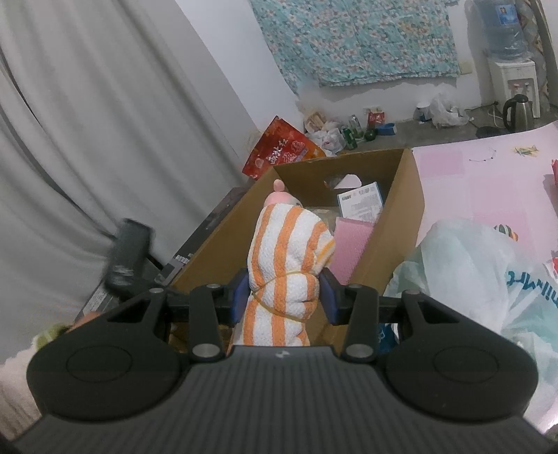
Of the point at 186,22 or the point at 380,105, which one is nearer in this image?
the point at 186,22

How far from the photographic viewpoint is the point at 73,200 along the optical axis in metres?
1.132

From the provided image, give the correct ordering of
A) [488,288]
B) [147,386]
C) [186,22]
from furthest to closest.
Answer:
[186,22] → [488,288] → [147,386]

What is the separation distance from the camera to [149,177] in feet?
4.663

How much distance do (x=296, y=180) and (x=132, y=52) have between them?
157.4cm

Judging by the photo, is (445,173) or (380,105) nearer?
(445,173)

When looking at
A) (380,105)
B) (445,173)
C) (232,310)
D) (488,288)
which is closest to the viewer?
(232,310)

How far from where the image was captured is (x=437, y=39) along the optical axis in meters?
1.038

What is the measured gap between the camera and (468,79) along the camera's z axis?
1.122 m

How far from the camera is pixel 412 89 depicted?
1426mm

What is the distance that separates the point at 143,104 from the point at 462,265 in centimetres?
173.1

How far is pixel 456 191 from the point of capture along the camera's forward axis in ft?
1.386

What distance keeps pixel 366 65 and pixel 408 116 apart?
1.559ft

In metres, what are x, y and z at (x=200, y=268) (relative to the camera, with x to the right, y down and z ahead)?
(-0.144, 0.083, 0.423)

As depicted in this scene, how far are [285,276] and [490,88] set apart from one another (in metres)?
1.780

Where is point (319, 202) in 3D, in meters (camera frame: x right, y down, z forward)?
(0.073, -0.038, 0.544)

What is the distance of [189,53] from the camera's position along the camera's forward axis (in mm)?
1320

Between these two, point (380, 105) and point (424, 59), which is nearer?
point (424, 59)

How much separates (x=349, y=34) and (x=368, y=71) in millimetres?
270

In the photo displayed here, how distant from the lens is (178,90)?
58.77 inches

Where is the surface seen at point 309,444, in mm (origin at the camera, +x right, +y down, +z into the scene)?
(4, 38, 32)

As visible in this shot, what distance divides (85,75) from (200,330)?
69.73 inches

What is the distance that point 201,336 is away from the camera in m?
0.063
